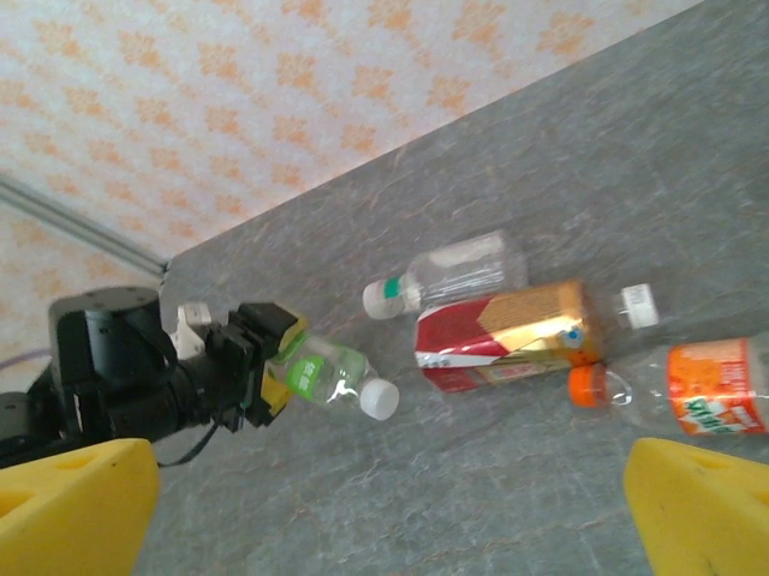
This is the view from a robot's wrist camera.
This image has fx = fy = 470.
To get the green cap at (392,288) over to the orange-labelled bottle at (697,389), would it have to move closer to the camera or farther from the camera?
closer
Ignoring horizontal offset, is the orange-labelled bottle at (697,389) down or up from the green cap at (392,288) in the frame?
down
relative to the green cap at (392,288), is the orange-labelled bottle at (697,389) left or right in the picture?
right
